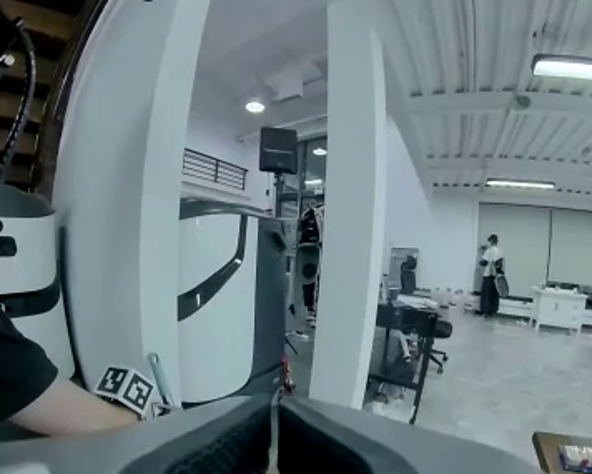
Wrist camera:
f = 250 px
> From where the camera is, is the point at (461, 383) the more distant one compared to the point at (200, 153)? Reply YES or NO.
NO
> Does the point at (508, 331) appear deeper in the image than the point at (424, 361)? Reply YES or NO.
YES
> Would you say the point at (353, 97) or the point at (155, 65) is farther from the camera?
the point at (353, 97)
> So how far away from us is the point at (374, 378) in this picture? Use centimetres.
154 cm
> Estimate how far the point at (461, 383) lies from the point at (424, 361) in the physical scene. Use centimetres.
117 cm
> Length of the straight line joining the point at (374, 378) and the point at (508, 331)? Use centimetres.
377 cm
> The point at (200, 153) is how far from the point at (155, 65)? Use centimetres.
602 cm
